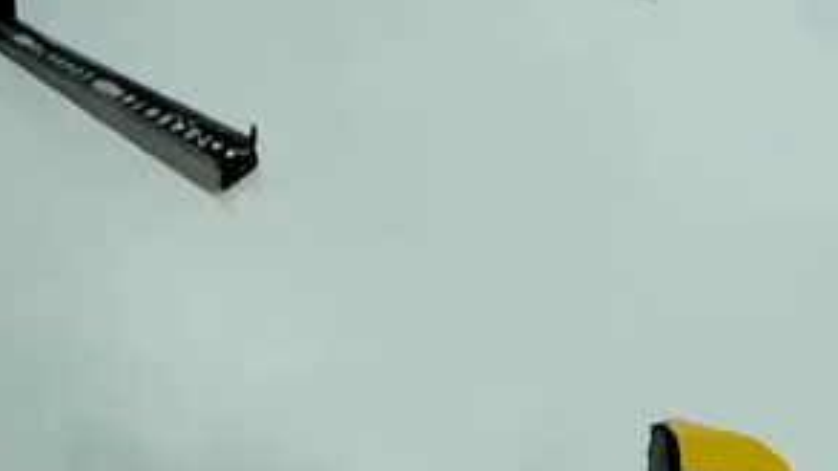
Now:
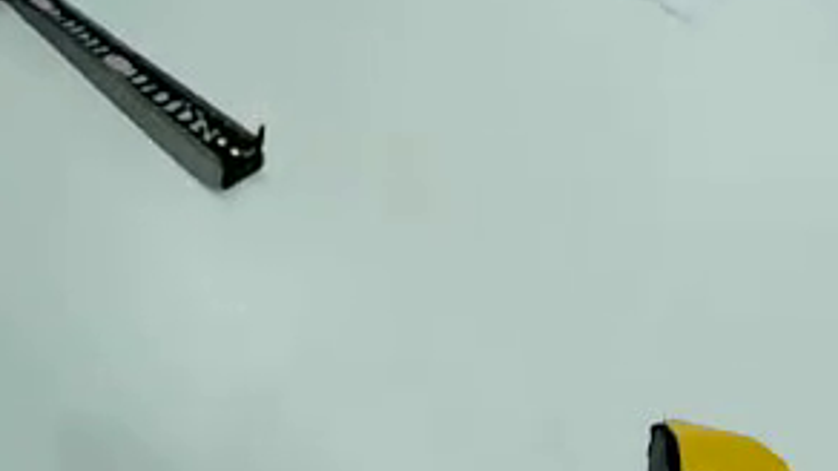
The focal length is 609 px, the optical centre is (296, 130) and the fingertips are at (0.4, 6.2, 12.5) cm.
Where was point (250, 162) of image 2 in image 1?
[245, 163]
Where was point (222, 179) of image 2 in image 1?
[220, 181]
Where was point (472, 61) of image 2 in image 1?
[443, 55]
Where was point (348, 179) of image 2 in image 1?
[339, 173]
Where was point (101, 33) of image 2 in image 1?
[86, 61]
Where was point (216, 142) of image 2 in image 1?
[211, 146]
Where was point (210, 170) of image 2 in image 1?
[208, 174]
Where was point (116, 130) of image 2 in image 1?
[108, 148]
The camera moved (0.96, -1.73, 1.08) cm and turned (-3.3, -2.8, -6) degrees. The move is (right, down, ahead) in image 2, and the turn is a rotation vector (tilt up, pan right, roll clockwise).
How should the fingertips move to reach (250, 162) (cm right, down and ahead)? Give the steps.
Same point in image 1: (245, 163)
Lens distortion: small
Without the rotation = (245, 163) rotated by (3.3, 2.8, 6) degrees = (274, 124)
Disparity in y = 124 - 162 = -38 px
Pixels from centre = 124 - 130 = -6 px
Depth = (focal length · move down - pixels from centre · move ahead) / disparity = (609 · (-1.73) - (-6) · 1.08) / (-38) = (-1053.57 - (-6.48)) / (-38) = -1047.09 / (-38) = 27.6 cm
Right of the camera = (x - centre x) · depth / focal length = (250 - 296) · 27.6 / 609 = -2.1 cm
Down from the camera = (y - centre y) · depth / focal length = (162 - 130) · 27.6 / 609 = 1.5 cm
From the fingertips = (right, down, depth) - fingertips = (-2.1, 1.5, 27.6) - (0.4, 6.2, 12.5) = (-2.5, -4.7, 15.1) cm
Between the fingers? no
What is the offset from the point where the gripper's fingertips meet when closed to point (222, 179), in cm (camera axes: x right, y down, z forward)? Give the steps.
Same point in image 1: (220, 181)
Lens distortion: small
Without the rotation = (220, 181) rotated by (3.3, 2.8, 6) degrees = (247, 139)
Disparity in y = 139 - 179 = -40 px
Pixels from centre = 139 - 130 = 9 px
Depth = (focal length · move down - pixels from centre · move ahead) / disparity = (609 · (-1.73) - 9 · 1.08) / (-40) = (-1053.57 - 9.72) / (-40) = -1063.29 / (-40) = 26.6 cm
Right of the camera = (x - centre x) · depth / focal length = (222 - 296) · 26.6 / 609 = -3.2 cm
Down from the camera = (y - centre y) · depth / focal length = (179 - 130) · 26.6 / 609 = 2.1 cm
From the fingertips = (right, down, depth) - fingertips = (-3.2, 2.1, 26.6) - (0.4, 6.2, 12.5) = (-3.6, -4.1, 14.1) cm
Between the fingers? no
